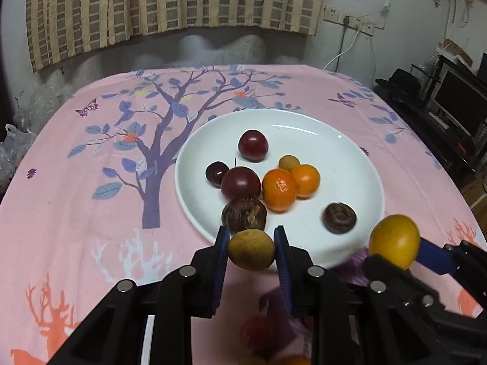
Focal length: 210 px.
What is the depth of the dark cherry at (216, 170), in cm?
23.6
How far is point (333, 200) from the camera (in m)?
0.245
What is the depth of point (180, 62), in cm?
81.9
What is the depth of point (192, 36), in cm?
73.9
